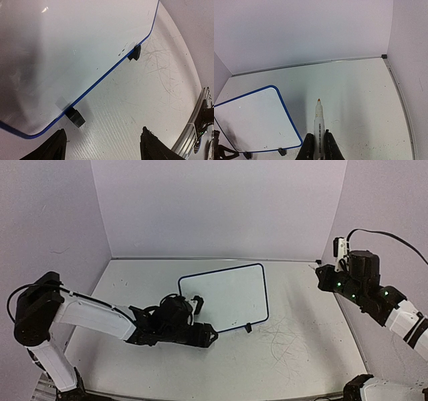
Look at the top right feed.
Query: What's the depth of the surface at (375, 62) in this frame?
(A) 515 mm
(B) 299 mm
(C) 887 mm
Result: A
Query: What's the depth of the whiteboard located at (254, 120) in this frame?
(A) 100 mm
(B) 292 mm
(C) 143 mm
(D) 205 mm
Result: B
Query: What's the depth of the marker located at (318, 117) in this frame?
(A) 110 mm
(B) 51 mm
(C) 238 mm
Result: A
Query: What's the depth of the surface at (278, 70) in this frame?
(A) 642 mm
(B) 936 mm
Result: A
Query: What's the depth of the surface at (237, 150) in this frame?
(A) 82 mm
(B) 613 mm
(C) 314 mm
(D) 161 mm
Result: C
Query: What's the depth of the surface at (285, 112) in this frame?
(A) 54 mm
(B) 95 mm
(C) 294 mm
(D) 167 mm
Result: C
